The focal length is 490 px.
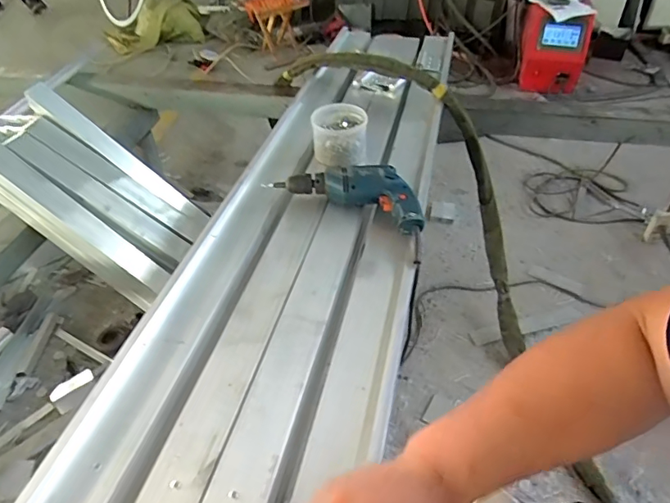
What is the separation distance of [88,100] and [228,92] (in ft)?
1.541

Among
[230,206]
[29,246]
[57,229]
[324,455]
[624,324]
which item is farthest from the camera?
[29,246]

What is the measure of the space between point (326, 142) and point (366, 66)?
39.7 centimetres

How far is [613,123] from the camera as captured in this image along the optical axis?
1.463 meters

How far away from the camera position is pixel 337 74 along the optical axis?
52.20 inches

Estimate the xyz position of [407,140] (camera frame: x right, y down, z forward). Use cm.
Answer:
(16.2, -24.9, 109.7)

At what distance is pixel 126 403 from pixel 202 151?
1619mm

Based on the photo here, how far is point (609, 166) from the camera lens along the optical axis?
6.473ft

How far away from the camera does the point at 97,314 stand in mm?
1484

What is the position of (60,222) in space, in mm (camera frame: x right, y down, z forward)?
(-661, -70, 1178)

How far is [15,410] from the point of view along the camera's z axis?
4.123 feet

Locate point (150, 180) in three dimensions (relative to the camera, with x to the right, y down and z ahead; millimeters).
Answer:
(-530, -203, 1406)

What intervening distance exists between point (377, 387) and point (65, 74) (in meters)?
1.596

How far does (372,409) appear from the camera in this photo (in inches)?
25.68

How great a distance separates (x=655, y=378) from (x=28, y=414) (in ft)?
4.563

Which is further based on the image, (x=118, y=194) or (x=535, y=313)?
(x=535, y=313)

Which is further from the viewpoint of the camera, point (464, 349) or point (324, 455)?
point (464, 349)

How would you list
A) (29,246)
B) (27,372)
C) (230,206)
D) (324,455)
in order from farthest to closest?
(29,246), (27,372), (230,206), (324,455)

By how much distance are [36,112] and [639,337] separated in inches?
56.40

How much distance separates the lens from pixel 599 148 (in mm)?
1908

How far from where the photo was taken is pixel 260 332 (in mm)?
735

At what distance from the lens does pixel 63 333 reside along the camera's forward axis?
55.90 inches

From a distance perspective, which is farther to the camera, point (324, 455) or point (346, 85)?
point (346, 85)
